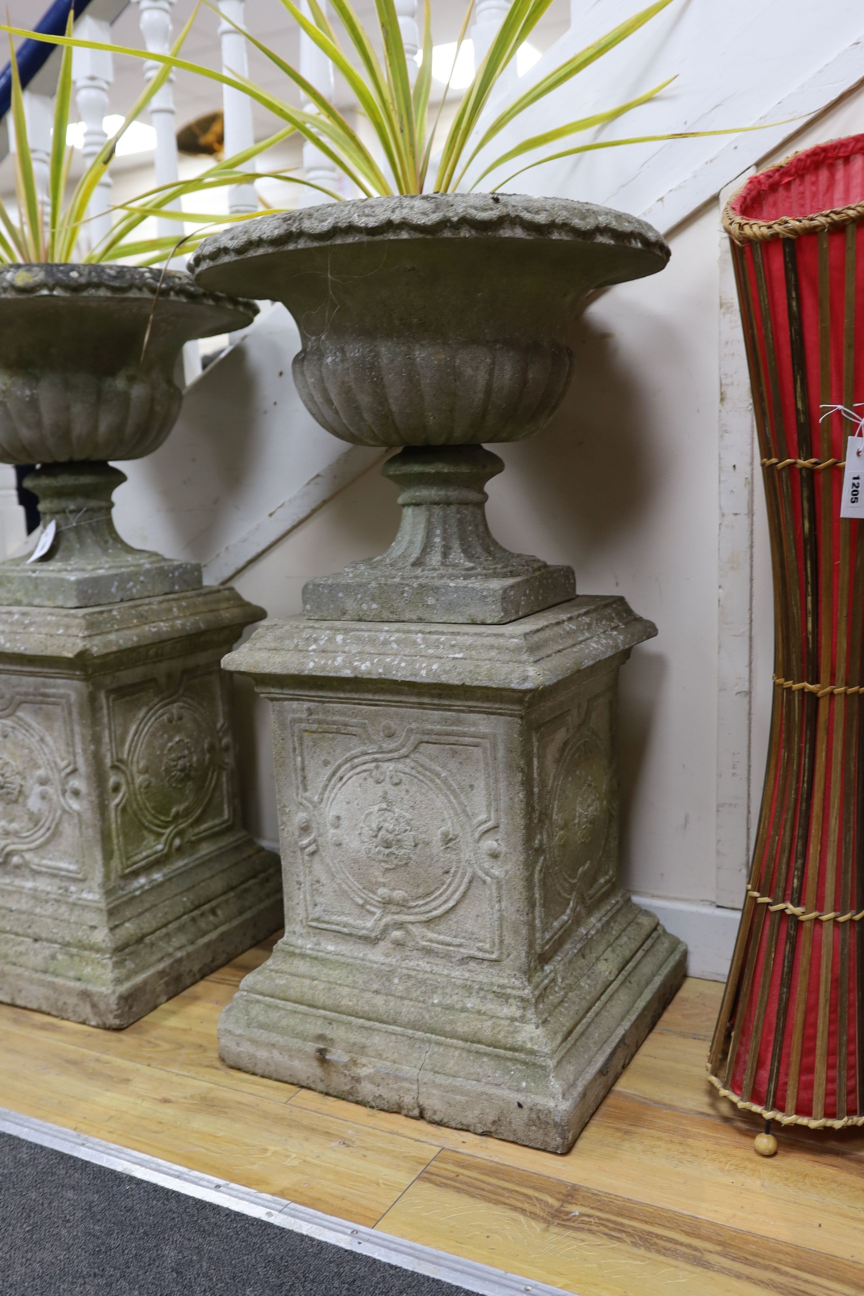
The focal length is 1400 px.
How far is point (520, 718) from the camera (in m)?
1.439
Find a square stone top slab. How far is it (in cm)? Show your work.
Location: (448, 646)
Endpoints: (223, 661), (654, 634)
Apparent size = √((654 - 223)² + (661 - 634)²) = 432 px
Actual size ≈ 45.9 cm
Depth = focal length · actual size / apparent size = 1400 · 45.9 / 432 = 148.8 cm
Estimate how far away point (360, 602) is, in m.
1.546
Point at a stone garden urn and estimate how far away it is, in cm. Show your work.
Location: (443, 687)
Endpoints: (430, 195), (469, 1128)
Apparent size = √((469 - 430)² + (1128 - 195)²) = 934 px
Actual size ≈ 100.2 cm
Depth = focal length · actual size / apparent size = 1400 · 100.2 / 934 = 150.2 cm
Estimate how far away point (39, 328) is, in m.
1.612
